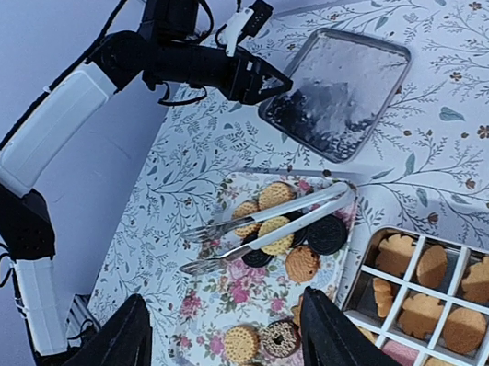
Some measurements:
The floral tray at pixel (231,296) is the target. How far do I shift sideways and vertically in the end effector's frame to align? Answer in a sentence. Shift 13 millimetres right and 250 millimetres down.
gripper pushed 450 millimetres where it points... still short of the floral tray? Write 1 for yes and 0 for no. 0
